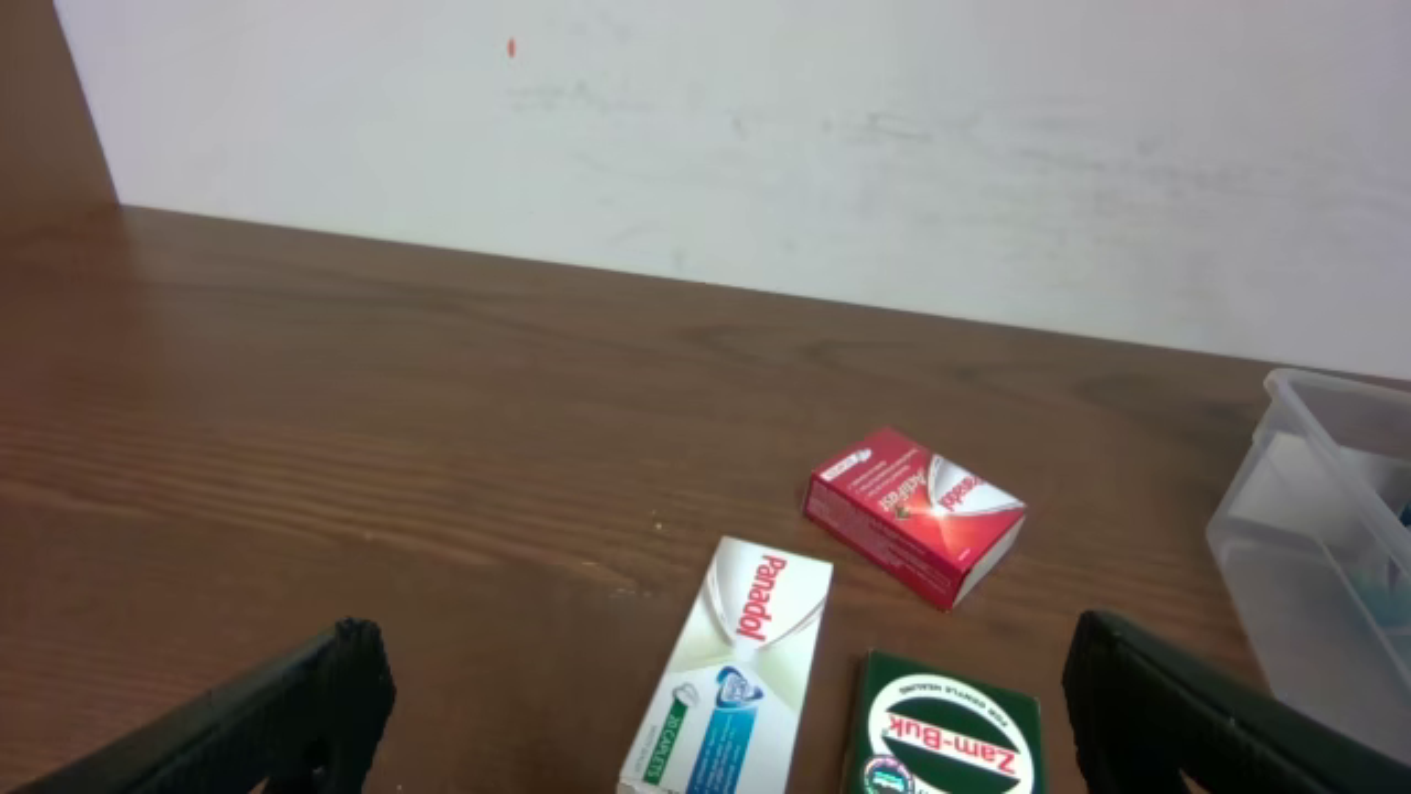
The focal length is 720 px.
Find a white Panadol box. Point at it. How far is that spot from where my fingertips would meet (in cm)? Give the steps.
Where the fingertips would meet: pixel (703, 652), depth ~ 9.5 cm
White Panadol box: pixel (713, 748), depth ~ 23.1 cm
Ahead = object depth - fingertip depth = 23.1 - 9.5 = 13.6 cm
Right of the fingertips ~ 0.2 cm
Down from the fingertips ~ 7.9 cm
Distance = sqrt(ahead**2 + right**2 + down**2) = sqrt(13.6**2 + 0.2**2 + 7.9**2) = 15.7 cm
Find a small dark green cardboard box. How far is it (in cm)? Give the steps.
Location: (942, 726)
Opposite edges: (854, 722), (1039, 722)
Apparent size = 1039 - 854 = 185 px
True size ~ 6.8 cm
Depth = focal length * true size / apparent size = 720 * 6.8 / 185 = 26.5 cm
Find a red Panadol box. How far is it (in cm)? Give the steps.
Location: (894, 497)
Opposite edges: (839, 457), (993, 564)
Apparent size = sqrt((993 - 839)**2 + (564 - 457)**2) = 188 px
True size ~ 8.8 cm
Depth = focal length * true size / apparent size = 720 * 8.8 / 188 = 33.7 cm
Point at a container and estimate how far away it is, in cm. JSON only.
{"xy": [1310, 537], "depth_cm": 29.9}
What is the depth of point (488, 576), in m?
0.317
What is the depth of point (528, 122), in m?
0.554
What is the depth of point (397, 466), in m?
0.373
